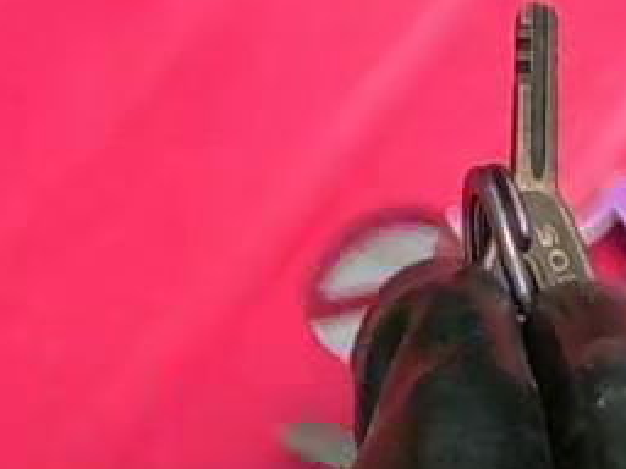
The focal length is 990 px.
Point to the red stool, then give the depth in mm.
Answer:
(57, 172), 209 mm

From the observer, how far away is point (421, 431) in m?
0.062

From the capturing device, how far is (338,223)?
0.185 meters

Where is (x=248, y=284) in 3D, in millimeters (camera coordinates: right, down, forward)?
(-11, 9, 183)

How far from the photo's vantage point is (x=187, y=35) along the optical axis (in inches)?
8.57

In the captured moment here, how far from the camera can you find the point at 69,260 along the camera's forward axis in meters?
0.198

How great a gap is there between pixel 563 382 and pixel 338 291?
11.0 centimetres

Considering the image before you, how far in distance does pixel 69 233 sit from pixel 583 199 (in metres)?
0.098

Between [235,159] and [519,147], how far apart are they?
7.9 centimetres

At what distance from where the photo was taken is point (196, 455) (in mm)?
170

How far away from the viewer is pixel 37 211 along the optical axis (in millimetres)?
206

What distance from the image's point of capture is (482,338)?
70 millimetres

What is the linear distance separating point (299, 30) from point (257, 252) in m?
0.052

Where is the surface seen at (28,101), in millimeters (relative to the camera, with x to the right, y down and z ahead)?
(-58, -28, 221)

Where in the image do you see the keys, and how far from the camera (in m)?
(536, 145), 0.133 m

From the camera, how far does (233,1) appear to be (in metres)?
0.219
